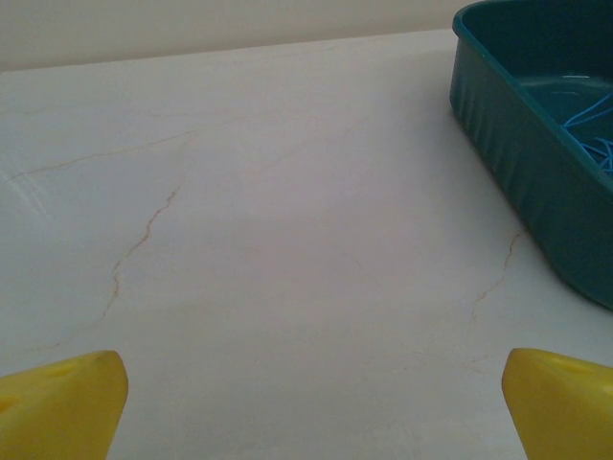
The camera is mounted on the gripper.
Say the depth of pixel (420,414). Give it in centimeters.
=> 14.9 cm
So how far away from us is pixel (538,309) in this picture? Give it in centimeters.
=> 17.7 cm
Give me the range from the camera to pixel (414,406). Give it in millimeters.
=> 151 mm
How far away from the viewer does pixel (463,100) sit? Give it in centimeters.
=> 26.2 cm
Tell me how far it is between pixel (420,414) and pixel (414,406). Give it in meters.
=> 0.003 m
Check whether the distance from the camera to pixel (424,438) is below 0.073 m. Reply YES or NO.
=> NO
